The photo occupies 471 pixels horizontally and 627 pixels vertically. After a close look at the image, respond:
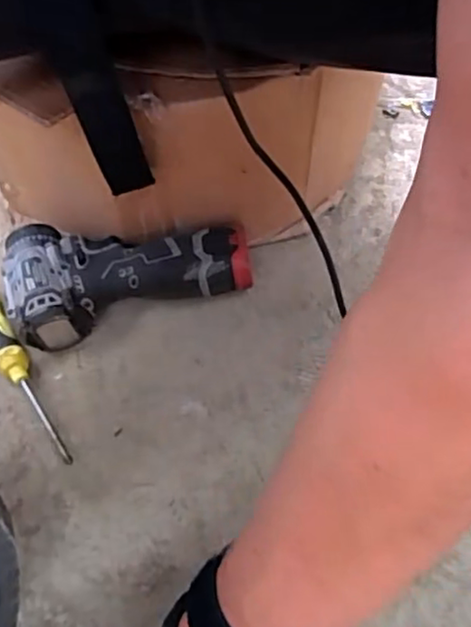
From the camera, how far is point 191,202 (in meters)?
0.52

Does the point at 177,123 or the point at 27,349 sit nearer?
the point at 177,123

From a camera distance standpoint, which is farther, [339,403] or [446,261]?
[339,403]

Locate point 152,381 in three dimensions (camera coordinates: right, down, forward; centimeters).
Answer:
(-6.6, 5.6, 52.4)

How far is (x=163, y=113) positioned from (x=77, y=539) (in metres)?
0.31

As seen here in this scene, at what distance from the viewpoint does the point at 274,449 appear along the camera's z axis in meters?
0.48

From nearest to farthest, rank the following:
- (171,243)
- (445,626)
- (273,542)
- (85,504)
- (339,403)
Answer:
(339,403) < (273,542) < (445,626) < (85,504) < (171,243)

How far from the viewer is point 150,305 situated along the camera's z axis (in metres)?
0.56

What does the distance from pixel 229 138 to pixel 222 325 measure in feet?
0.52

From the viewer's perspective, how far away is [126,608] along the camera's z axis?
0.44m

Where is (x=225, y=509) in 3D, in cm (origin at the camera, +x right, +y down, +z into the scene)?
(-0.6, 14.4, 46.2)

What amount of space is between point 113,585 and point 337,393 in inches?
12.54

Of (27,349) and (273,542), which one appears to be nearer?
(273,542)

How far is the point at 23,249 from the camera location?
1.753 ft

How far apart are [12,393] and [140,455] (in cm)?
12.4

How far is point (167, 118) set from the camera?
442mm

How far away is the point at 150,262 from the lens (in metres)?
0.52

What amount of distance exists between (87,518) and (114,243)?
225mm

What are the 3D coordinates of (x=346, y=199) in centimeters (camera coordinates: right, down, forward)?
(10.7, -10.9, 58.9)

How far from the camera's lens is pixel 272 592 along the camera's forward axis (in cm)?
22.6

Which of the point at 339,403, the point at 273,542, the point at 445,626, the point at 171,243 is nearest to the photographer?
the point at 339,403

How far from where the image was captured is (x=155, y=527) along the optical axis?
1.525 ft

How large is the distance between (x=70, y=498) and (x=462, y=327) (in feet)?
1.29
